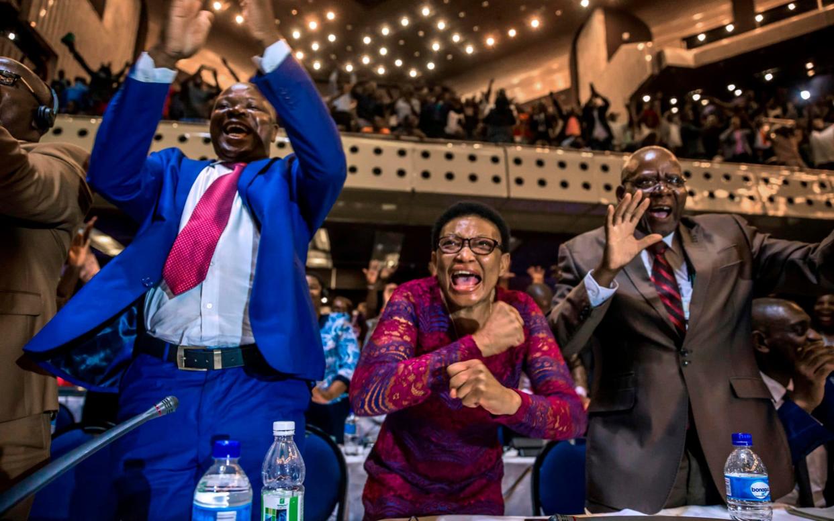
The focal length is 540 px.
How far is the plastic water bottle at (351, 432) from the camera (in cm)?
328.8
